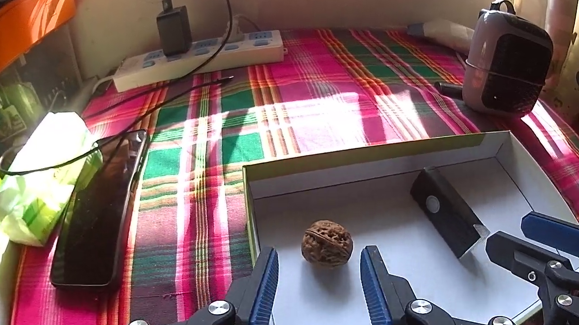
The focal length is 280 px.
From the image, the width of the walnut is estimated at 2.9 cm.
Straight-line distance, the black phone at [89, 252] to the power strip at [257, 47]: 31.2 cm.
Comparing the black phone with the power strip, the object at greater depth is the power strip.
